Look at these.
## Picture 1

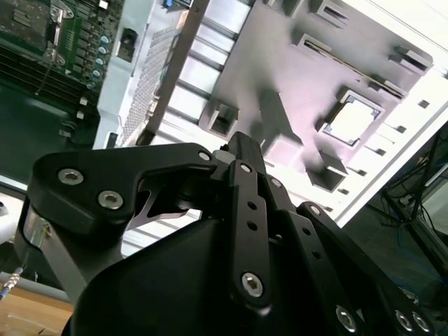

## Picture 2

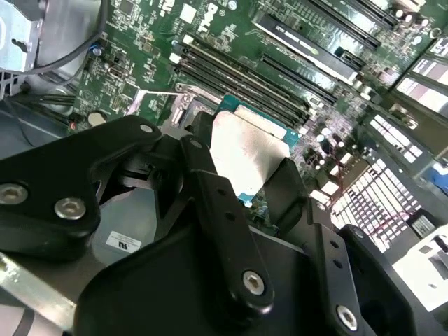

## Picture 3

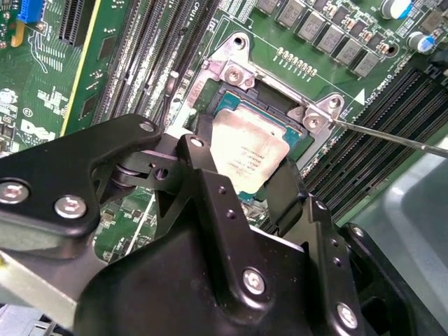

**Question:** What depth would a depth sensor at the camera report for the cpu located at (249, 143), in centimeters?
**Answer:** 14.6 cm

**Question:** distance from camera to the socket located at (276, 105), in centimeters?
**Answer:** 14.3 cm

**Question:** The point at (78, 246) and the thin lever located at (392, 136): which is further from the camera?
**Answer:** the thin lever located at (392, 136)

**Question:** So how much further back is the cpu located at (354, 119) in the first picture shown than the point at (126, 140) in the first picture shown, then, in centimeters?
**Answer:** 7.6 cm

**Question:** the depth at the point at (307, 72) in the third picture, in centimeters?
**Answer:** 13.4 cm

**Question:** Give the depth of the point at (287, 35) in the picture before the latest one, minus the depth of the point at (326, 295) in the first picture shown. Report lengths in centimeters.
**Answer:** 12.7 cm

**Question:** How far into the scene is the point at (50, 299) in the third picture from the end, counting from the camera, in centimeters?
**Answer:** 84.5 cm

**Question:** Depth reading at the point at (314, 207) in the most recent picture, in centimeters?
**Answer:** 11.6 cm

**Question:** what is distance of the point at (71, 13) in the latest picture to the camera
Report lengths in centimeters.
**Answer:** 11.7 cm

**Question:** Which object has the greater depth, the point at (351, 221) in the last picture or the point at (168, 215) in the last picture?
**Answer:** the point at (351, 221) in the last picture

